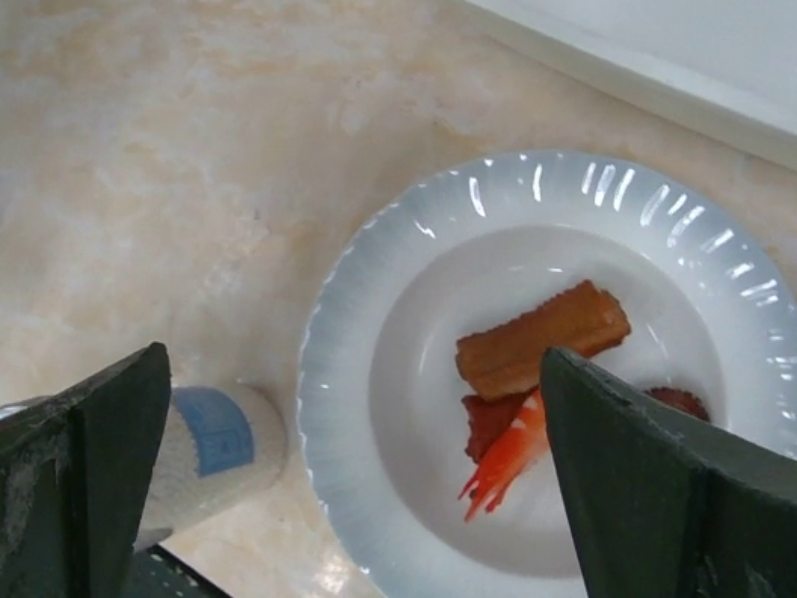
**Would a move to the left bring the gripper in line with the red shrimp seen at [507, 455]? (Y/N)
If something is missing from the image, reply absent.**
N

**Give the distance from the end effector fingertips to the plate seen at [636, 198]. [m]
If something is missing from the image, reply absent.**
0.18

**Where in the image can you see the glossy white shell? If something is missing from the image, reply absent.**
absent

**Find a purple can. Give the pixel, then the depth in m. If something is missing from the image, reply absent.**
absent

